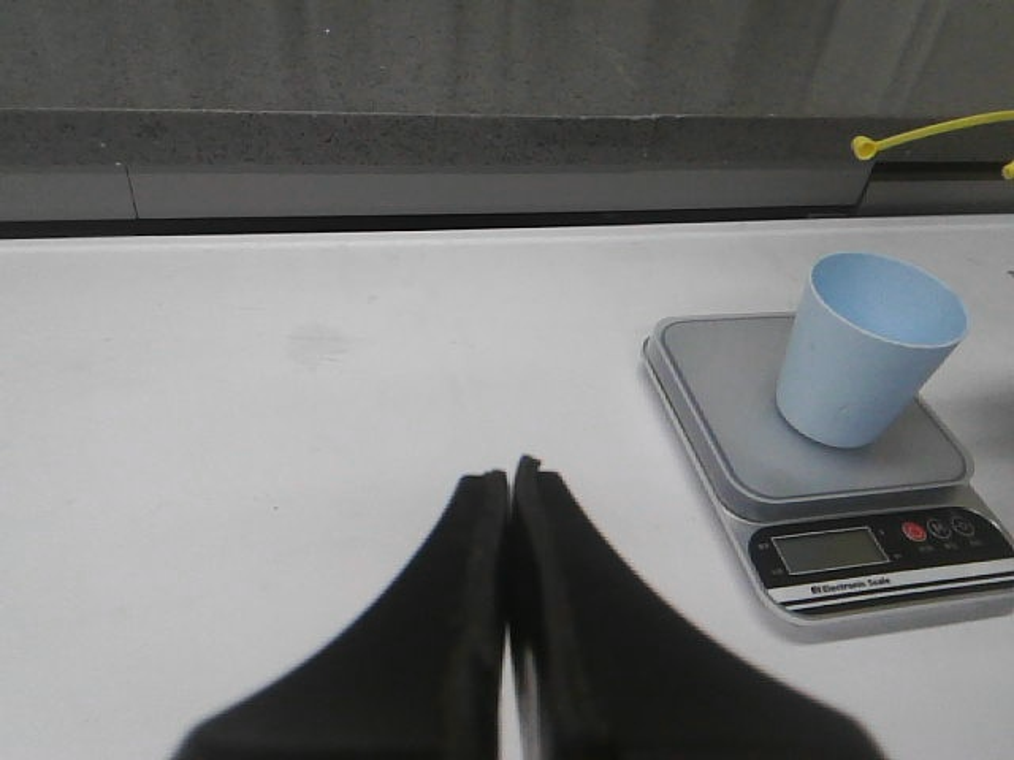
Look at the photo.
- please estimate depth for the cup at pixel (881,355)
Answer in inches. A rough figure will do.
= 14
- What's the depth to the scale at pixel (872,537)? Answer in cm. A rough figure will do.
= 39
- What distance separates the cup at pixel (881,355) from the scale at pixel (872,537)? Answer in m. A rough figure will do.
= 0.10
